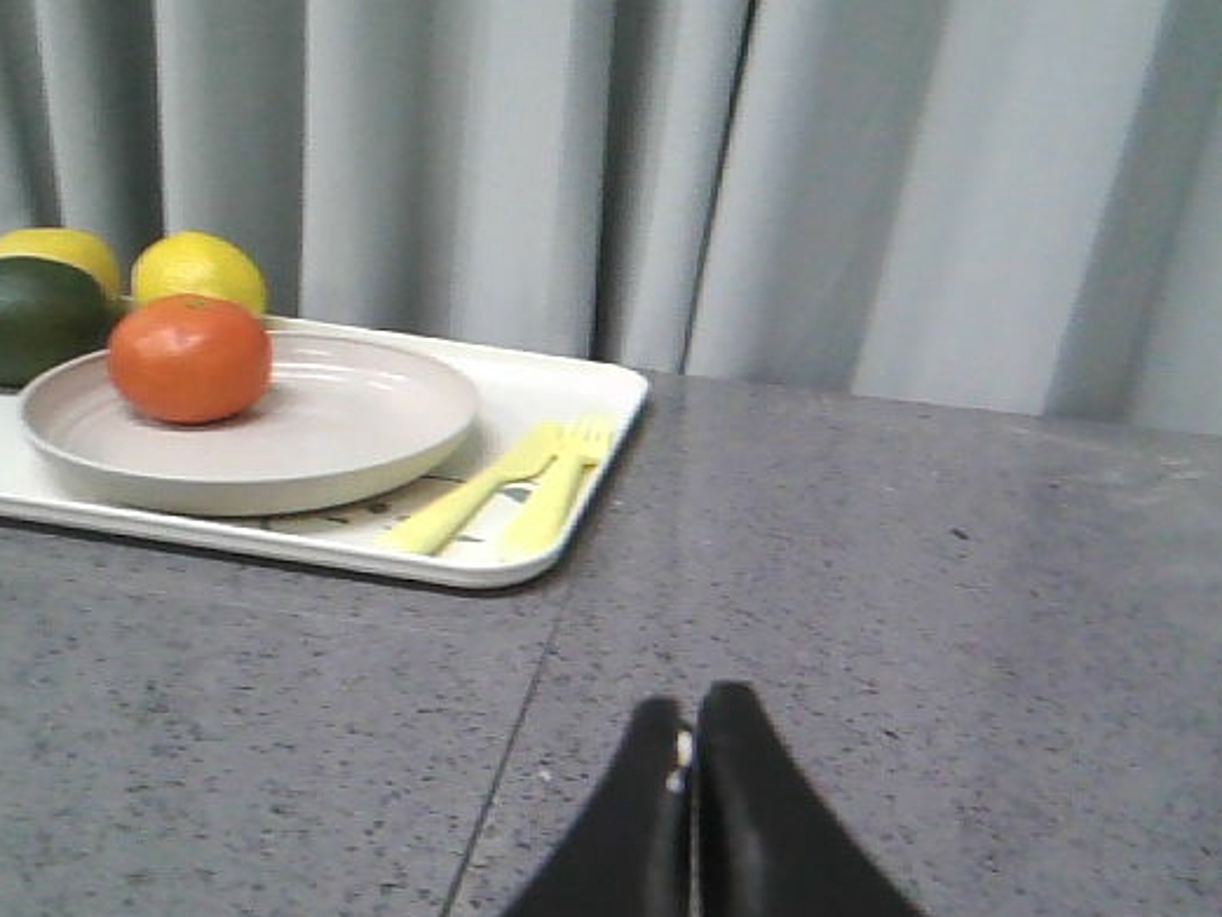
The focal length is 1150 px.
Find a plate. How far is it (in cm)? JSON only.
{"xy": [355, 416], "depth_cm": 59.9}
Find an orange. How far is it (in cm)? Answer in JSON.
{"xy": [188, 357], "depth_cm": 53.1}
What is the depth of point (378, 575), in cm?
45.2
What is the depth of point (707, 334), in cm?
72.2
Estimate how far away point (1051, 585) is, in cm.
50.5
